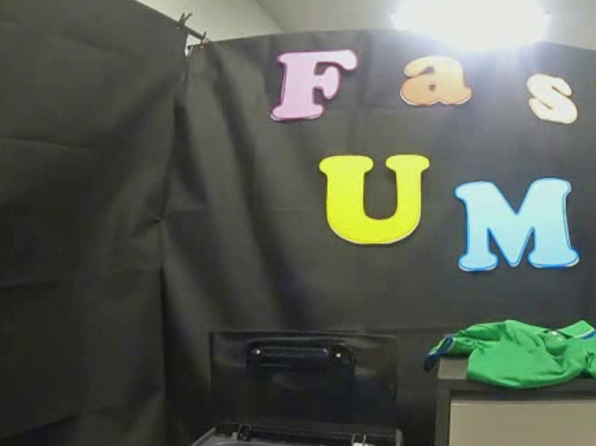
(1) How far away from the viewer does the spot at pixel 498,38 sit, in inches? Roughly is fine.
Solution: 55 in
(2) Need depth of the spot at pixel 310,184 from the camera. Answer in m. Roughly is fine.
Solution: 1.36 m
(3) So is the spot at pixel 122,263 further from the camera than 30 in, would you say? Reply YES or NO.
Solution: YES
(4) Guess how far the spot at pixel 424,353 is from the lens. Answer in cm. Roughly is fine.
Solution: 115 cm
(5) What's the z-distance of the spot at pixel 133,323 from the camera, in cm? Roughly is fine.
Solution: 113 cm
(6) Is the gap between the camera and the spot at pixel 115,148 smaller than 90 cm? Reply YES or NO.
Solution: NO
